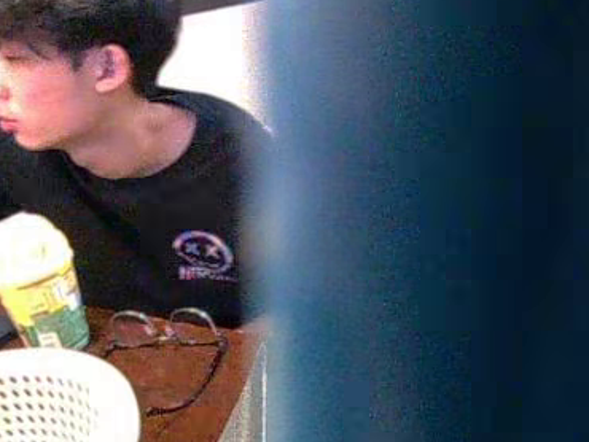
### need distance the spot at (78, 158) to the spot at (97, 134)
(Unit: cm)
Approx. 5.0 cm

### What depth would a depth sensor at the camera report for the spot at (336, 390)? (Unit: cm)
Approx. 6.6 cm

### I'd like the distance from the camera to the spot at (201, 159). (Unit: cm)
Approx. 75.0 cm

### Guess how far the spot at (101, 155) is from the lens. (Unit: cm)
Approx. 72.9 cm

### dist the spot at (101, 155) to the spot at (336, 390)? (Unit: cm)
Approx. 70.7 cm

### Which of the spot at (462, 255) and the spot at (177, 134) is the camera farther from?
The spot at (177, 134)

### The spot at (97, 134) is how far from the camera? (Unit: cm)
Approx. 70.5 cm

